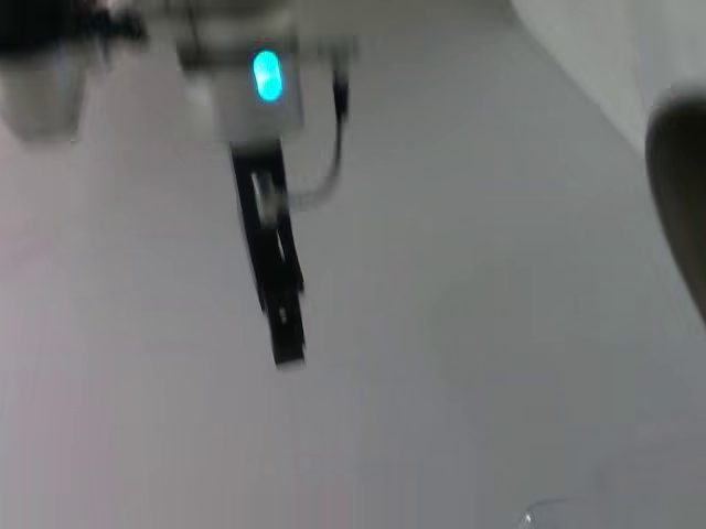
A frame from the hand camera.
1. closest to cam between point (450,289) and point (450,105)?
point (450,289)
2. closest to cam between point (329,219) and point (474,507)?
point (474,507)
3. For the log: distance between point (128,476) and point (325,336), in millimeters?
176
4. From where this photo was taken, how far away is point (325,336), in millimeters?
533
